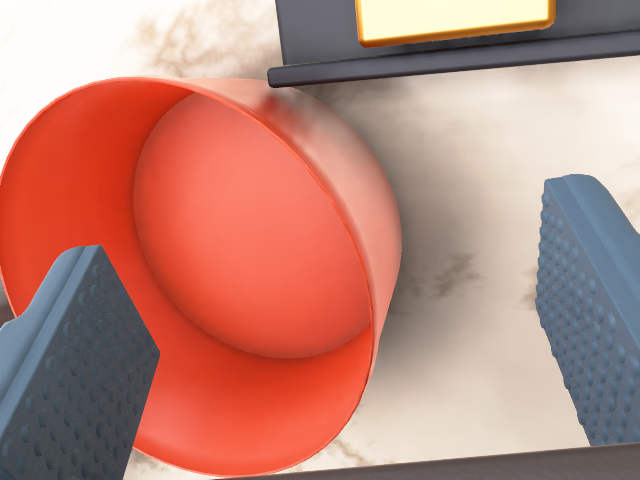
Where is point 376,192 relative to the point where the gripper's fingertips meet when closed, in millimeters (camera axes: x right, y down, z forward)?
(18, -25, 66)

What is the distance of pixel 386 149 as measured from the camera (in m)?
0.218

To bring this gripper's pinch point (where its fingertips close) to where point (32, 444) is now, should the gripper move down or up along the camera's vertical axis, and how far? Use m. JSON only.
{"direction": "down", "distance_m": 0.026}

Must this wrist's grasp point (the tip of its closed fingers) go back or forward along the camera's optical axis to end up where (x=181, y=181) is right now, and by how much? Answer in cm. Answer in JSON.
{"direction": "forward", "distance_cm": 12.2}

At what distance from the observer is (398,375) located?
9.94 inches

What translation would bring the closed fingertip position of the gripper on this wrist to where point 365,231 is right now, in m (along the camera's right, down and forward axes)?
(0.012, -0.011, 0.039)

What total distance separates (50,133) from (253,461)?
0.138 m

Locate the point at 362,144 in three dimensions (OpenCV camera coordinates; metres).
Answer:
(0.016, -0.036, 0.212)

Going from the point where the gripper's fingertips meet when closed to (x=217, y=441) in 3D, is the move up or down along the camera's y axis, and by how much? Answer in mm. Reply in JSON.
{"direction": "down", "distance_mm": 72}

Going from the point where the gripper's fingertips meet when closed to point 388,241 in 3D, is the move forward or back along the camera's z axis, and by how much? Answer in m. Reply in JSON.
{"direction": "forward", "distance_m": 0.065}

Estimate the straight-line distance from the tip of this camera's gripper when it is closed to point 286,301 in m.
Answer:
0.128

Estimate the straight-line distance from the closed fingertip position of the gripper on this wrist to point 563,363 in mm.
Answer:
54

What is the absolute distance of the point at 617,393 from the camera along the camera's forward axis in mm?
89

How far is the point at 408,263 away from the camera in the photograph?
232 millimetres

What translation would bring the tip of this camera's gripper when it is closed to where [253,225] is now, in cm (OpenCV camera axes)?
(-3.1, -1.5, 11.8)

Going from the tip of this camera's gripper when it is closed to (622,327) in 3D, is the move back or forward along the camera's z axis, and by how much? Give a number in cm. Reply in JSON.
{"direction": "back", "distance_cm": 4.8}

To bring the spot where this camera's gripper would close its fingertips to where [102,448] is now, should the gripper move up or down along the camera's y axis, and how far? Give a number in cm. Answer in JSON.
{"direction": "down", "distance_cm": 3.4}

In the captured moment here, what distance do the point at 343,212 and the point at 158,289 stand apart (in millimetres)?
151

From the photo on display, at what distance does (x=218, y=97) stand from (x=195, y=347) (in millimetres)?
149

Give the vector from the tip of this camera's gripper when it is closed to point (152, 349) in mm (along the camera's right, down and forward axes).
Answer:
(-44, 19, 12)
